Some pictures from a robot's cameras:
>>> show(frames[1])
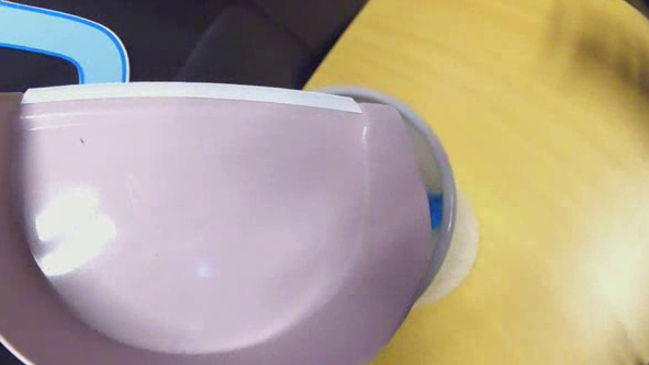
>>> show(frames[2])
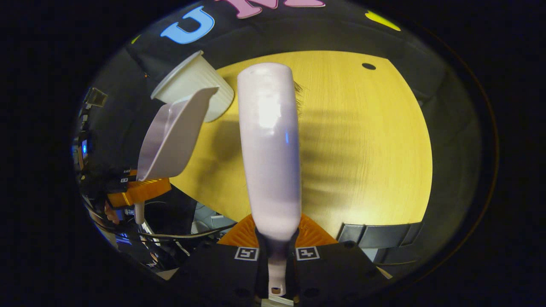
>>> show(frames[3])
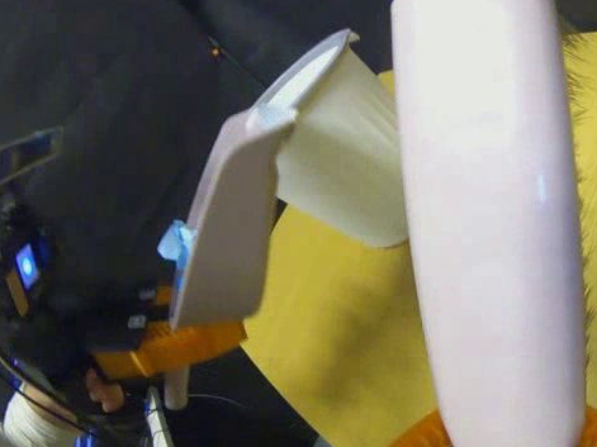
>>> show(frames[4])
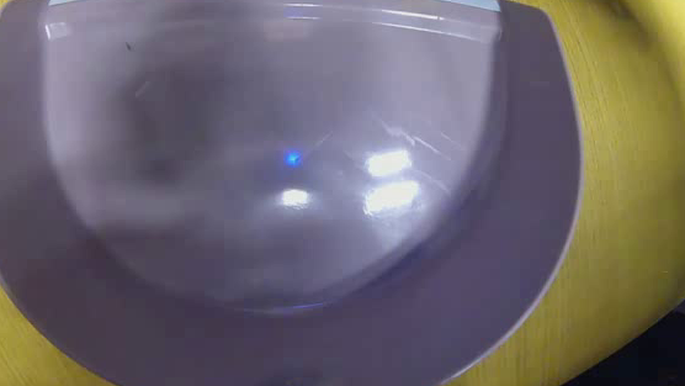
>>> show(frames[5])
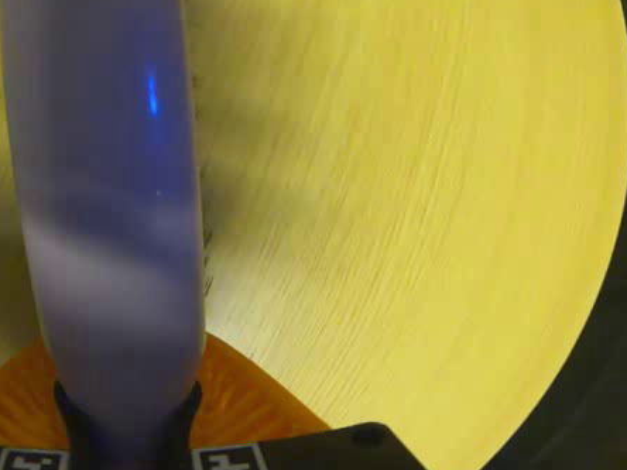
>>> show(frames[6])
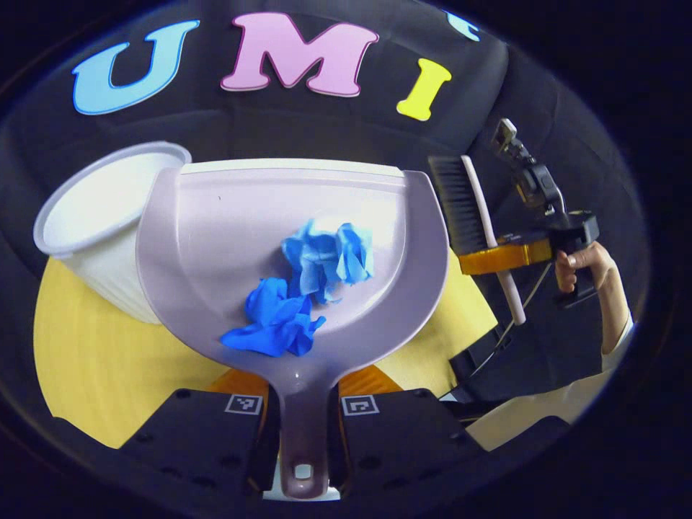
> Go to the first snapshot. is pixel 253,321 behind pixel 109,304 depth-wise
Yes.
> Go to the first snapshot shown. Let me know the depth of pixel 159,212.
Approx. 12.1 cm.
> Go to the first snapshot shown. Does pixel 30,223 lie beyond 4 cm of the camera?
Yes.
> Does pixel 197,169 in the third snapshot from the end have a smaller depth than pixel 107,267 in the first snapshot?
No.
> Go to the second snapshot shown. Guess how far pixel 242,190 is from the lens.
Approx. 27.9 cm.
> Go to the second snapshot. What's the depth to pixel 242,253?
Approx. 6.6 cm.
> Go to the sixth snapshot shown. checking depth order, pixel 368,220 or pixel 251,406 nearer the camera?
Pixel 251,406.
